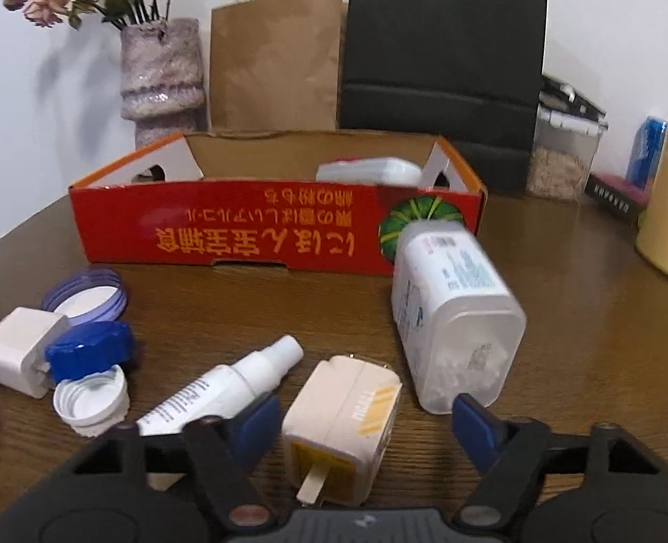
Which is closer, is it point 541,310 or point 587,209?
point 541,310

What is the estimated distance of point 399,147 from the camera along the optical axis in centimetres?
44.6

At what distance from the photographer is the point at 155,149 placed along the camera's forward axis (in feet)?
1.307

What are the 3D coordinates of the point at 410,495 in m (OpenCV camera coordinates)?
(0.029, 0.088, 0.134)

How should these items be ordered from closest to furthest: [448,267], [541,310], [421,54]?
[448,267], [541,310], [421,54]

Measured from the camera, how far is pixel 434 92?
44.3 cm

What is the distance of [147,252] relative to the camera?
0.955 ft

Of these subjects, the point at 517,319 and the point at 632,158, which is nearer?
the point at 517,319

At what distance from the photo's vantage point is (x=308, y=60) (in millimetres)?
482

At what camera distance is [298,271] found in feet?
0.939

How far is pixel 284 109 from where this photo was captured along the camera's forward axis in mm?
510

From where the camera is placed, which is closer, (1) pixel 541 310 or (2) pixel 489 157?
(1) pixel 541 310

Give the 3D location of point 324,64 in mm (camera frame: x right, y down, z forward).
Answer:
(-18, -283, 483)

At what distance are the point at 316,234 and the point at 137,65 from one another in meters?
0.417

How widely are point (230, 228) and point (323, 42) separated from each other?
0.350 metres

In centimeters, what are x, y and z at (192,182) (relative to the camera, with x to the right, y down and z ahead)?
(-9.8, -6.3, 25.6)

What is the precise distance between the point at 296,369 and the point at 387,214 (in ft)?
0.387

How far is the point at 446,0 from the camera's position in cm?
38.6

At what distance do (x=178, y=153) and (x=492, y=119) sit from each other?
39.1 centimetres

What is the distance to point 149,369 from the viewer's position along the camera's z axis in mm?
195

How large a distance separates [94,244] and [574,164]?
57.7 centimetres

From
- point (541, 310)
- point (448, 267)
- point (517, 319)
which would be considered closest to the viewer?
point (517, 319)

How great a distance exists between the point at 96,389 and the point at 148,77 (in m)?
0.466
